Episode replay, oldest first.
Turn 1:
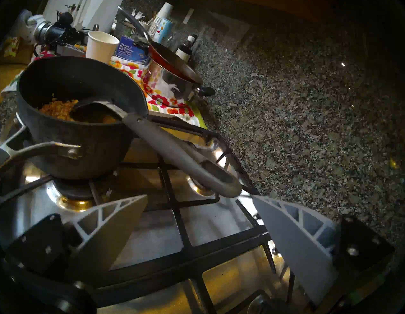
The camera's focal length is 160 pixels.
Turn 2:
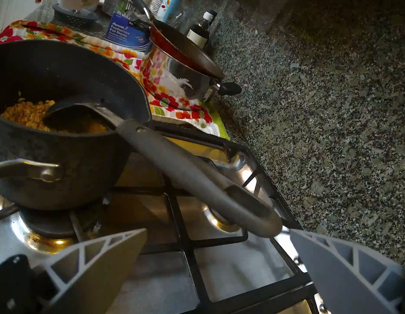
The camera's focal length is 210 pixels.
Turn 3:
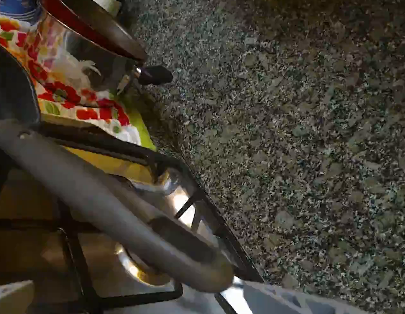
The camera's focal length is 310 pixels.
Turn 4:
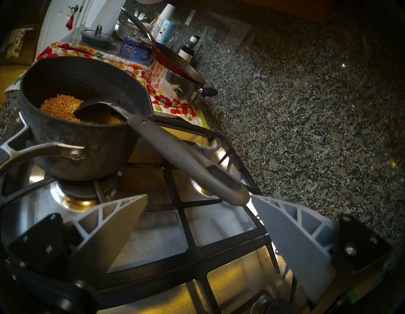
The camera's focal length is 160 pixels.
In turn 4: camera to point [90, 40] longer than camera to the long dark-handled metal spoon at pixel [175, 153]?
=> Yes.
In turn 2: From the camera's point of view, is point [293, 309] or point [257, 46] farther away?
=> Point [257, 46].
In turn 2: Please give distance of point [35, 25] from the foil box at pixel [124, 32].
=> 232 mm.
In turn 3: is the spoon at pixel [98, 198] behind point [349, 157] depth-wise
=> No.
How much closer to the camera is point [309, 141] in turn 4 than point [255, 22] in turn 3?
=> 195 mm.
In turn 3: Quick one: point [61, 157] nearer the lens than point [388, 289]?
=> Yes.
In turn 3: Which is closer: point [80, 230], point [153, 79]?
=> Point [80, 230].
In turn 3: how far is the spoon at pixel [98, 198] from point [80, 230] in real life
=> 174 mm.
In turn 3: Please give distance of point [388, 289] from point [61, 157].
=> 380 mm.
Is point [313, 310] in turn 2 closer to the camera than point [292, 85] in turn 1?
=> Yes.
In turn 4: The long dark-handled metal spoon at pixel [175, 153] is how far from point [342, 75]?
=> 434 mm.
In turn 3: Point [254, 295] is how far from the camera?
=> 101 mm.
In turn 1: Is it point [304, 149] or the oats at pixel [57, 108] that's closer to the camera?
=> The oats at pixel [57, 108].
